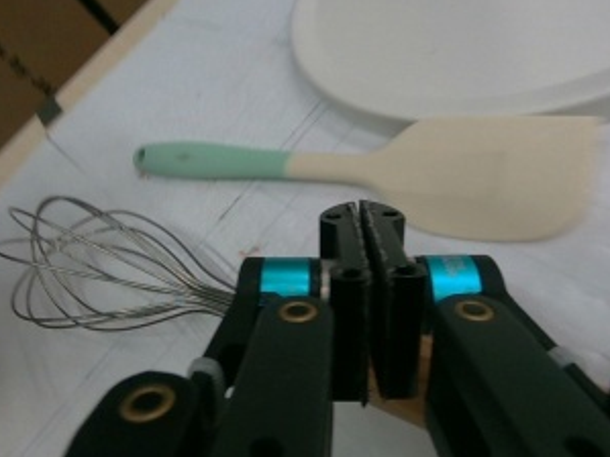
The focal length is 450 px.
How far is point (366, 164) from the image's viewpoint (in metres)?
0.161

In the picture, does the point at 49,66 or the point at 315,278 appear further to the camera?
the point at 49,66

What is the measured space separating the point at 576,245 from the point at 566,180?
0.74 inches

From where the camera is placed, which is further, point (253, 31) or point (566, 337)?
point (253, 31)

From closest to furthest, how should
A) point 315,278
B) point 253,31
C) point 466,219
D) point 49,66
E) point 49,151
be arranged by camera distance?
1. point 315,278
2. point 466,219
3. point 253,31
4. point 49,151
5. point 49,66

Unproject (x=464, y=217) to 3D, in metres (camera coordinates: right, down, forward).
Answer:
(0.050, -0.004, 0.139)

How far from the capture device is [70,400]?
7.02 inches

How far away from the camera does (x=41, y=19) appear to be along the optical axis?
1.449m

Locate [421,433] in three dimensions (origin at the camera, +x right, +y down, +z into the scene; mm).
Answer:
(30, 53, 115)

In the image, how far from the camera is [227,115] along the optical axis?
23.1cm

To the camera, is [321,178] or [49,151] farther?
[49,151]

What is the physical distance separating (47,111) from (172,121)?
7.91 inches

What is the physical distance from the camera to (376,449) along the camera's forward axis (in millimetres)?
119

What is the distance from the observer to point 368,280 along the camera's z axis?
0.074 metres

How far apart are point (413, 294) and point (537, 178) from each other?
3.17 inches

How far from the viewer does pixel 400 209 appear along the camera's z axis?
0.151 m

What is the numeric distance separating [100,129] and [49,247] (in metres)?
0.086

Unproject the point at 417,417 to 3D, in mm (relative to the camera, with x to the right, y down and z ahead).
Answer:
(29, 48, 113)

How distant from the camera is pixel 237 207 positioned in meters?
0.192

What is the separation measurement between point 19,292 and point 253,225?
14.2cm

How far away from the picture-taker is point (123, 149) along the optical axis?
260mm

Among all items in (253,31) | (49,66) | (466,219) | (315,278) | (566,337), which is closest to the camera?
(315,278)
